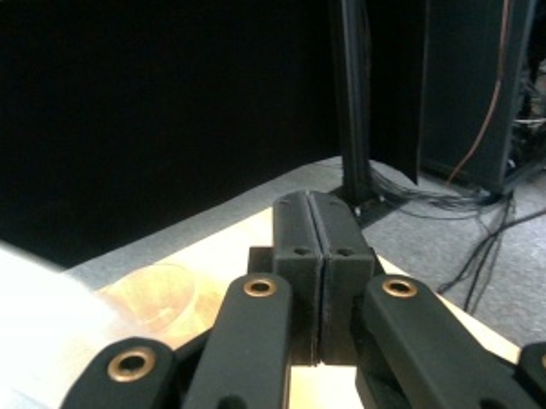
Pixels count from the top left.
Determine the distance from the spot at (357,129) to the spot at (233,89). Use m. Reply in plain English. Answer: The distance of the spot at (357,129) from the spot at (233,89) is about 0.486 meters.
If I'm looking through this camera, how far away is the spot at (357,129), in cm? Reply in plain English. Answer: The spot at (357,129) has a depth from the camera of 148.8 centimeters.
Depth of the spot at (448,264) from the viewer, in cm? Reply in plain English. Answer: The spot at (448,264) sits 133.2 centimeters from the camera.
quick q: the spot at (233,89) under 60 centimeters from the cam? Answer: nope
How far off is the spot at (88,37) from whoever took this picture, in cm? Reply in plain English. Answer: In this image, the depth of the spot at (88,37) is roughly 104.0 centimeters.
